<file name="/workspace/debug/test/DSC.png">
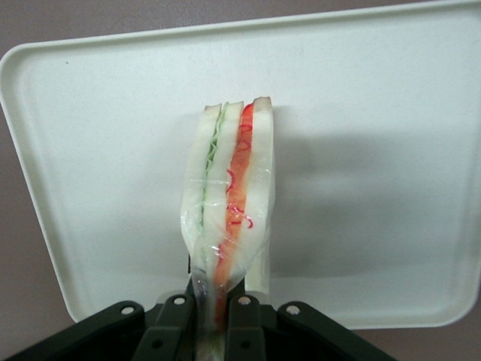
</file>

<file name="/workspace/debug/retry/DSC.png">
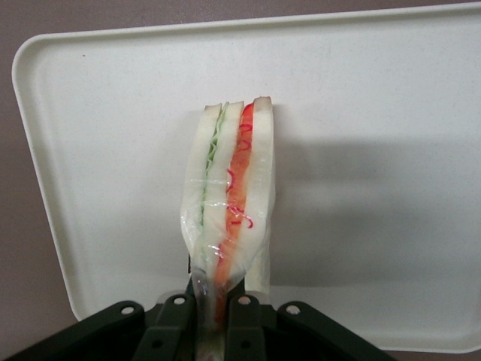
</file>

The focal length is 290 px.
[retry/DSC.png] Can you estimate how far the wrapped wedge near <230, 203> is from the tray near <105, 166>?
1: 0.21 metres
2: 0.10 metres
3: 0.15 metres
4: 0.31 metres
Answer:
3
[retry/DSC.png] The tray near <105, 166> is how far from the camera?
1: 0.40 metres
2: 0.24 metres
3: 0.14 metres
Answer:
2
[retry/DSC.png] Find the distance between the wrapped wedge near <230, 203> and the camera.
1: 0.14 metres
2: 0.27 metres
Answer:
1
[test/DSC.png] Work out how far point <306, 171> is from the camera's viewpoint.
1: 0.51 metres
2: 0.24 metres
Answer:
2
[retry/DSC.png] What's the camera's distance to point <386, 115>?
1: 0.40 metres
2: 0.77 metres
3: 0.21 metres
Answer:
3
